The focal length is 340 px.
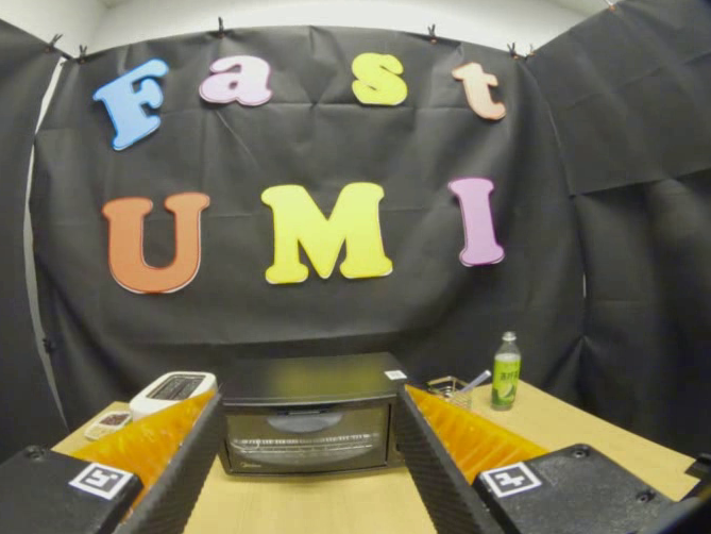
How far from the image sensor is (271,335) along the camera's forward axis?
0.838 metres

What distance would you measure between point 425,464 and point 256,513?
0.455m

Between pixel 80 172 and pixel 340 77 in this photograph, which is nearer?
pixel 80 172

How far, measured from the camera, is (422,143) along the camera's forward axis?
1006mm

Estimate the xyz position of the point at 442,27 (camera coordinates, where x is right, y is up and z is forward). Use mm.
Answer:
(432, 1188, 1090)

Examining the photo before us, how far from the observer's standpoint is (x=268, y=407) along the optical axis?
44.1 centimetres

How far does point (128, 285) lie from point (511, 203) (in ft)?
3.870

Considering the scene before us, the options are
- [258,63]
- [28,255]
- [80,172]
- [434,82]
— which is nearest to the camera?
[28,255]

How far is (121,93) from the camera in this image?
0.767 m

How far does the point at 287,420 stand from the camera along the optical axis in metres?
0.440

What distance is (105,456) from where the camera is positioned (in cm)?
6.8

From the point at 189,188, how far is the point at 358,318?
0.612 m

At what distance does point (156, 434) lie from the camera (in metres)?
0.092

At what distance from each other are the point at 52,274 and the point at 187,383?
58.1 cm

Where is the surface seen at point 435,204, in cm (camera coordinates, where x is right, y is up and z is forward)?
(24.0, 20.9, 98.4)

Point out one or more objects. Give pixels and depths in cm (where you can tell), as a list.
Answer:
- wire holder [453,389]
- green bottle [506,370]: 66.0 cm
- black toaster oven [309,413]: 45.2 cm
- wooden table [303,521]

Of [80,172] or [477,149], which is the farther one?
[477,149]

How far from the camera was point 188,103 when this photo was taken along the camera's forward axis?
0.841m
